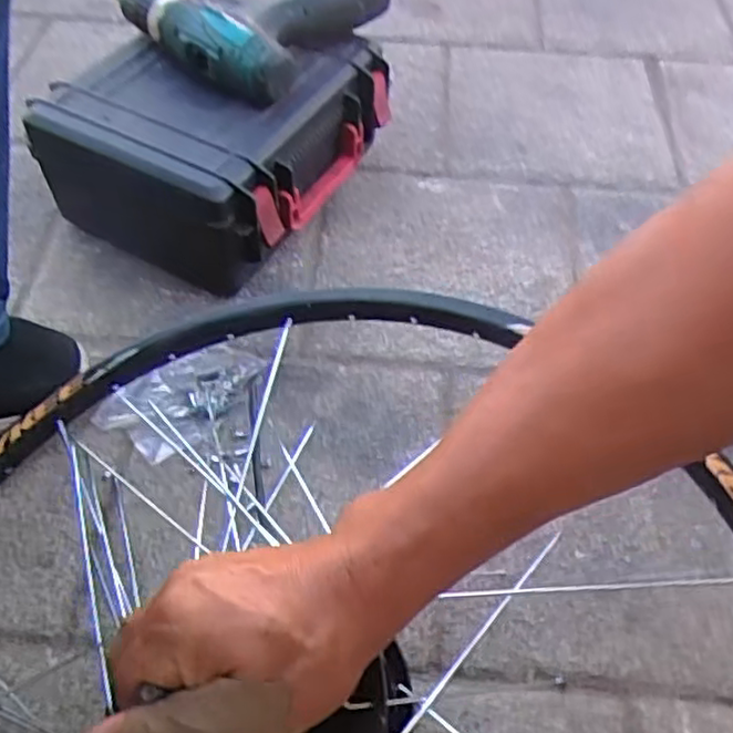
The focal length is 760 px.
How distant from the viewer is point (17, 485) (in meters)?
0.573

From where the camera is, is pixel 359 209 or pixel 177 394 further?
pixel 359 209

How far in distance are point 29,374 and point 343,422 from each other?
0.258 metres

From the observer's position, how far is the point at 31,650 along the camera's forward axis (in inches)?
19.67

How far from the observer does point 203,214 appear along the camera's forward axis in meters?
0.616

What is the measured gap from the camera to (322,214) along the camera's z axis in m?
0.734

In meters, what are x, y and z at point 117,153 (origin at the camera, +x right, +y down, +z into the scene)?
(-0.207, -0.178, 0.630)

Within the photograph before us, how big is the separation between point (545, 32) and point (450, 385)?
656 mm

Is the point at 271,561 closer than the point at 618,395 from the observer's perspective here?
No

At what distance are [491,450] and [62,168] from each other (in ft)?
1.829

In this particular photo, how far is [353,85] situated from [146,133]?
7.60 inches

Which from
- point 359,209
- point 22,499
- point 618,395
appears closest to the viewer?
point 618,395

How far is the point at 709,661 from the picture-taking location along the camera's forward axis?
0.483 m

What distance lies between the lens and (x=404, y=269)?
694 millimetres

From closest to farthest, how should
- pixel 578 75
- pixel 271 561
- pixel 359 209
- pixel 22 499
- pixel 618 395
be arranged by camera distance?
1. pixel 618 395
2. pixel 271 561
3. pixel 22 499
4. pixel 359 209
5. pixel 578 75

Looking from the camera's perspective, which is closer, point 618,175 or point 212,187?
point 212,187

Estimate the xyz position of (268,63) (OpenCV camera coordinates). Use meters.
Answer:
(-0.082, -0.254, 0.635)

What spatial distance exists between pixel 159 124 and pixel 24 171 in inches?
10.37

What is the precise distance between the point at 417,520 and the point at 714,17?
1.050 metres

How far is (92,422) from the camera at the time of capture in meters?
0.604

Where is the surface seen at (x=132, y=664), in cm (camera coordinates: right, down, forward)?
(-9.7, 12.4, 31.3)

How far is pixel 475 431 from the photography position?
0.302 meters

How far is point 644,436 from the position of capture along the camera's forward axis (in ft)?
0.950
